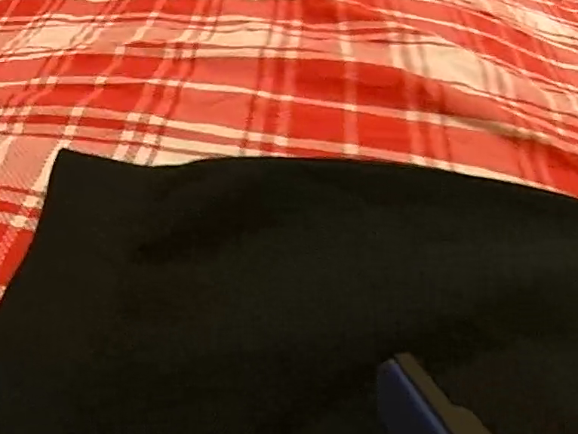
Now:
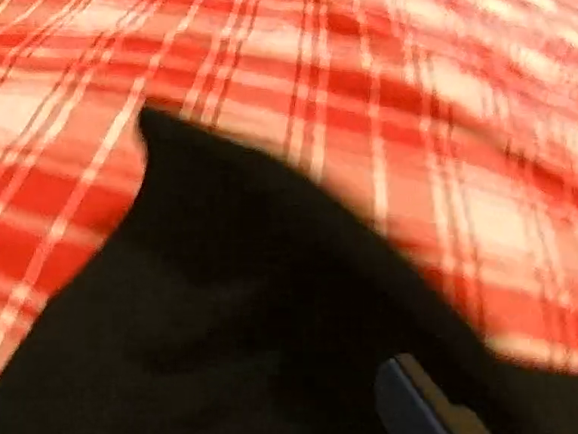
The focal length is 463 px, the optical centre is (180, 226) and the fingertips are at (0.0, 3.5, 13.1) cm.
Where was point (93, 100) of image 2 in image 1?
[30, 134]
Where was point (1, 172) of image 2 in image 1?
out of view
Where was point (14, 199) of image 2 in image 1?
out of view
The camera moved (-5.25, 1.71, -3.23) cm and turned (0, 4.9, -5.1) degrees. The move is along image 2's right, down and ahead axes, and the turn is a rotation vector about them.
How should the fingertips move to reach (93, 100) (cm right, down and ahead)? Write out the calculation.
In image 1: (30, 134)
Lens distortion: small
Without the rotation = (30, 134) rotated by (0, -4.9, 5.1) degrees = (-6, 116)
Parallax in x = -6 - 93 = -99 px
Pixels from centre = -6 - 180 = -186 px
Depth = (focal length * move right - pixels from centre * move ahead) / parallax = (463 * (-5.25) - (-186) * (-3.23)) / (-99) = (-2430.75 - 600.78) / (-99) = -3031.53 / (-99) = 30.6 cm
Right of the camera: about -6.0 cm
Down from the camera: about -8.6 cm
From the fingertips = (right, down, depth) - fingertips = (-6.0, -8.6, 30.6) - (0.0, 3.5, 13.1) = (-6.0, -12.1, 17.5) cm
Would the fingertips close on that exact spot? no
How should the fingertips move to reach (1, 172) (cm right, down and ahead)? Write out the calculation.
In image 1: out of view, so can't triangulate
Estimated depth: about 25.9 cm
Right of the camera: about -10.6 cm
Down from the camera: about -3.2 cm
From the fingertips = (right, down, depth) - fingertips = (-10.6, -3.2, 25.9) - (0.0, 3.5, 13.1) = (-10.6, -6.7, 12.8) cm
Would the fingertips close on that exact spot? no
